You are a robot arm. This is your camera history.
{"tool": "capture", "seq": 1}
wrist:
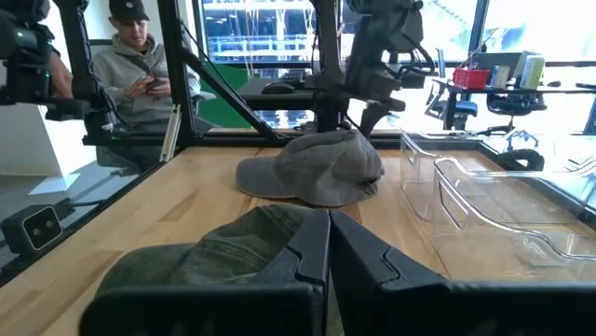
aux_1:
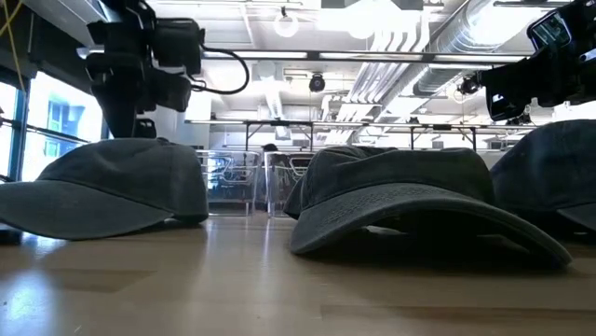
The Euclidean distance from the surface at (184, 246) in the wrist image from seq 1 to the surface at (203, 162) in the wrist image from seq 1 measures 33 centimetres.
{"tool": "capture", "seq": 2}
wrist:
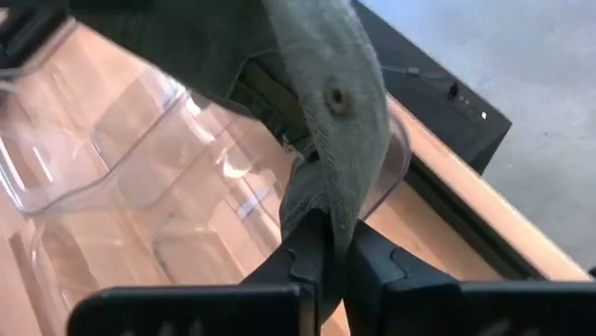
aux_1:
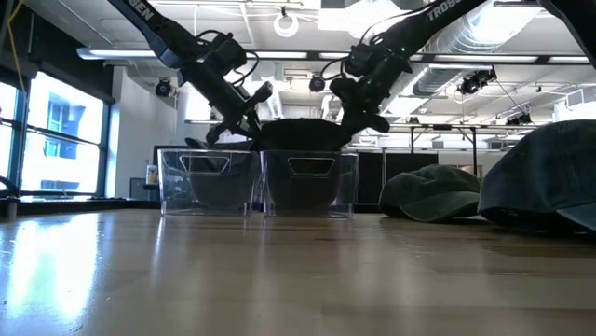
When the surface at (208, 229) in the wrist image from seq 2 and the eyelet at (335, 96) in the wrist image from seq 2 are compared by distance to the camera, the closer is the eyelet at (335, 96) in the wrist image from seq 2.
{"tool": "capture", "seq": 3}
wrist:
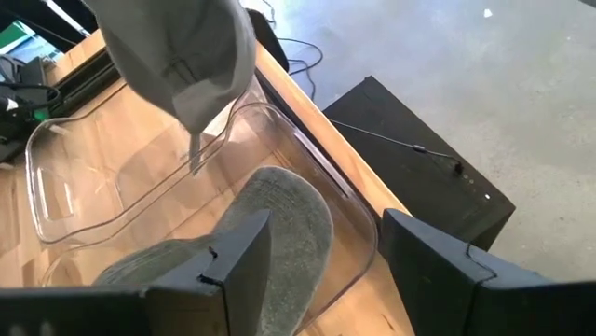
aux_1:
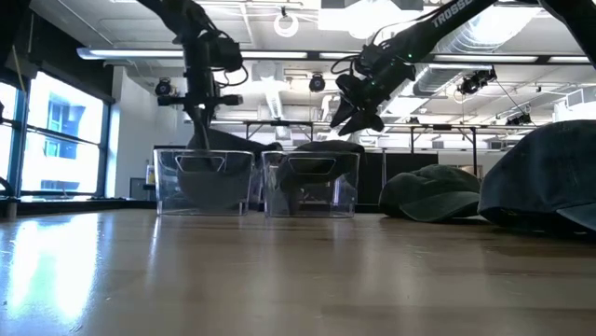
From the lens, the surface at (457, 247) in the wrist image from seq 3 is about 7 centimetres away.
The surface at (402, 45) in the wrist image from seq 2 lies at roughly 66 centimetres from the camera.
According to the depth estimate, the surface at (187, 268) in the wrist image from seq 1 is 33 centimetres from the camera.
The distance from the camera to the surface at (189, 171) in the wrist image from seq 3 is 39 centimetres.
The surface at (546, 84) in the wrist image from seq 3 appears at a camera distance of 115 centimetres.
